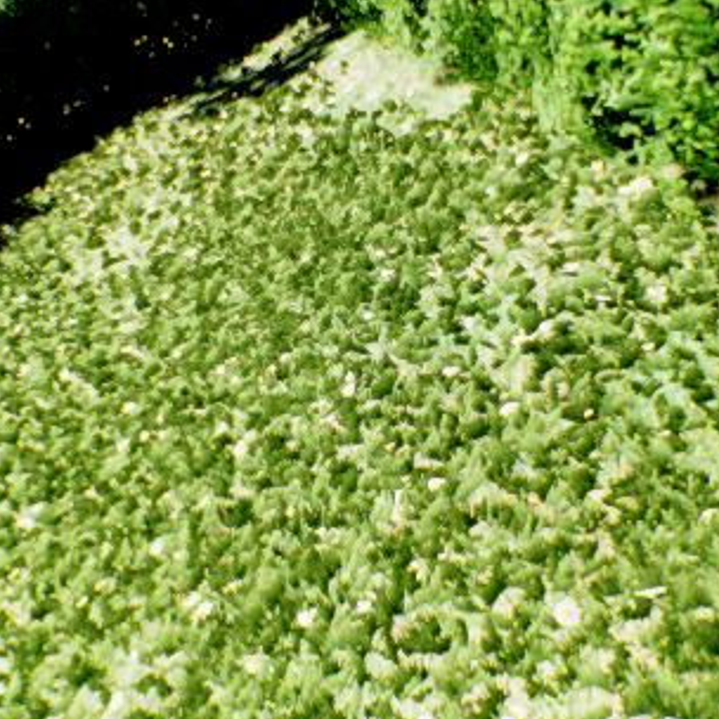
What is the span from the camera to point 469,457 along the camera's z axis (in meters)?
2.75

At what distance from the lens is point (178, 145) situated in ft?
23.0

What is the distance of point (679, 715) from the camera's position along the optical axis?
177 centimetres

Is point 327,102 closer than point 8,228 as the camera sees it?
Yes

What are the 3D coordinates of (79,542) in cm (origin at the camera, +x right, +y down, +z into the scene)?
(-122, 78, 337)

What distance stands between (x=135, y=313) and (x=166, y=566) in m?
2.29

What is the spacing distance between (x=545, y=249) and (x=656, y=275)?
0.59 m

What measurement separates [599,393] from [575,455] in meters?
0.34

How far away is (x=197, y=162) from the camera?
6.30m

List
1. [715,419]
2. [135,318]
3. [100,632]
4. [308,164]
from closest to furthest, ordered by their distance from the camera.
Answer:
[715,419] → [100,632] → [135,318] → [308,164]

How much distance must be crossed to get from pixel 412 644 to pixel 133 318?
3.24 m

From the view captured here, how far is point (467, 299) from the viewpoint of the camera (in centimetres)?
355

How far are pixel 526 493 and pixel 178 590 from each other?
4.40 feet

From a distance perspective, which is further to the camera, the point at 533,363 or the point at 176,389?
the point at 176,389

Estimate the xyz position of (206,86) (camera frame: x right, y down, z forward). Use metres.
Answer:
(-1.66, -3.00, 8.01)

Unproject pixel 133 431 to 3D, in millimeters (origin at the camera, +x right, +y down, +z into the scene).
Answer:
(-1138, 346, 3853)

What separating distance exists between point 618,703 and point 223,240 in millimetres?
3837

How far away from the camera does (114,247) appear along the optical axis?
586 cm

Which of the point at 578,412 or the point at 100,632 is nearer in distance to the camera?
the point at 578,412

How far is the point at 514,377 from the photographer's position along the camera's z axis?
3.05 m

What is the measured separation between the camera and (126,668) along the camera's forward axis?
2808mm

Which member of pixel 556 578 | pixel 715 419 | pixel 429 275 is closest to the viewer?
pixel 556 578

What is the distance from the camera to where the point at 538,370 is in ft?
9.71
